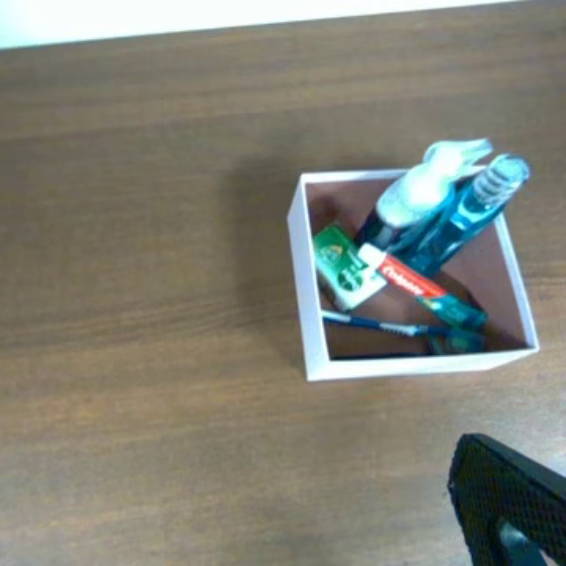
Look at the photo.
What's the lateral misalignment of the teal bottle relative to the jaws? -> right by 22.7 cm
